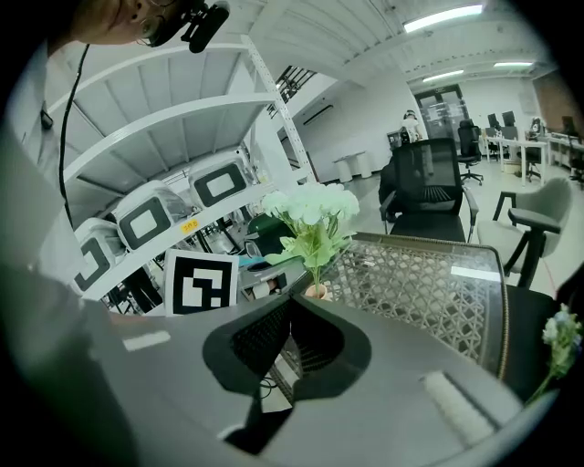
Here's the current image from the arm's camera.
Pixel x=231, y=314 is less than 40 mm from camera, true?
No

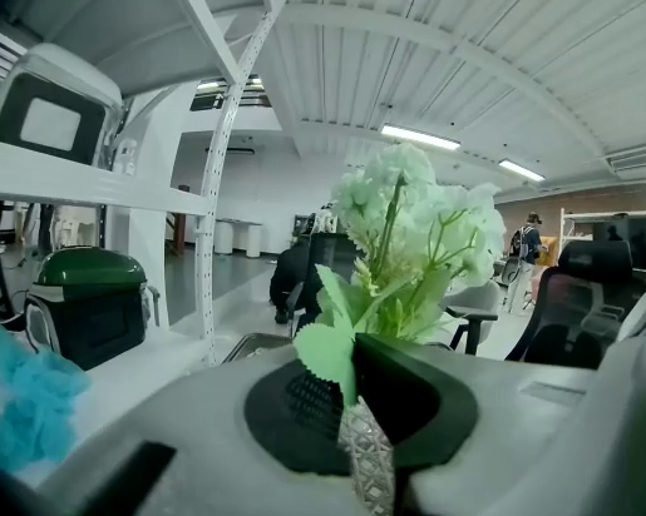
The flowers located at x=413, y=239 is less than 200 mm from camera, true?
Yes

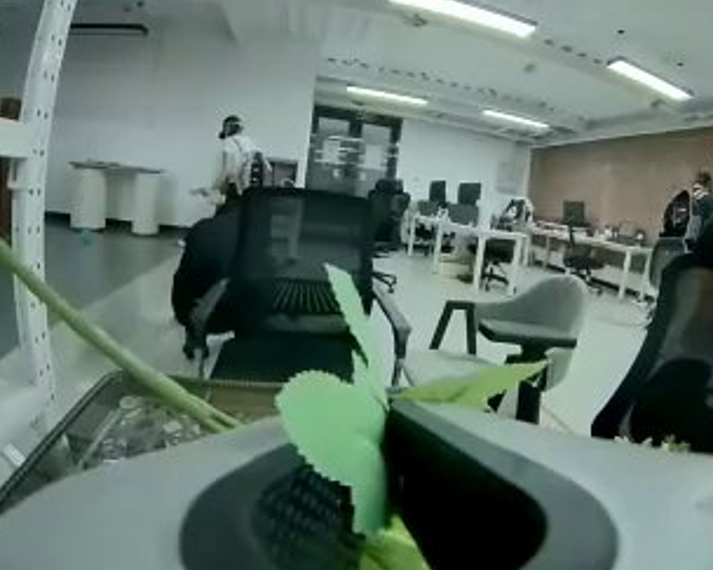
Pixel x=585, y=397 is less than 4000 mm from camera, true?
Yes

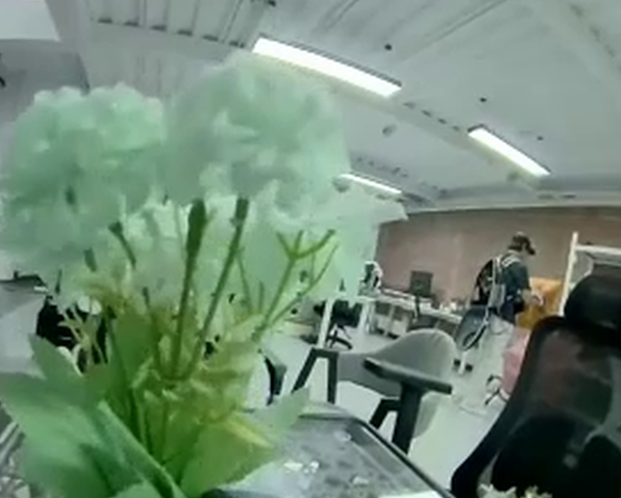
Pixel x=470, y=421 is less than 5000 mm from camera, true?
Yes

